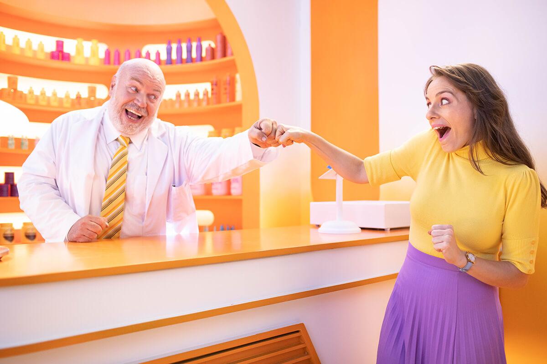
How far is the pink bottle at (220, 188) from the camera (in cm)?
389.6
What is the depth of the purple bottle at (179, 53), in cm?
426.2
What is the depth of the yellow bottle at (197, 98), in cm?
414.1
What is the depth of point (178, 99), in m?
4.199
